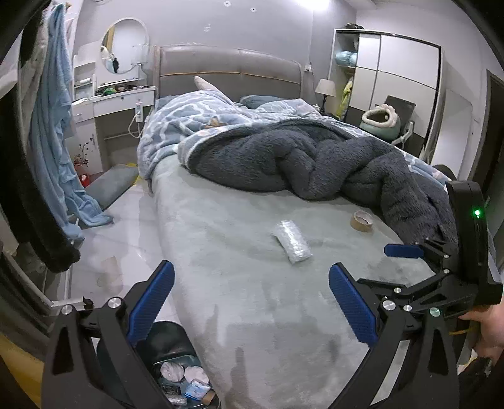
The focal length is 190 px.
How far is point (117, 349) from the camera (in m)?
0.040
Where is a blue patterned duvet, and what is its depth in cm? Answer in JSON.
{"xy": [195, 117], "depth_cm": 63.4}
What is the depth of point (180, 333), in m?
0.338
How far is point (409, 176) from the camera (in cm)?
33.4
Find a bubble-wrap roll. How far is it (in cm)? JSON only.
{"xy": [287, 233], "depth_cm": 28.4}
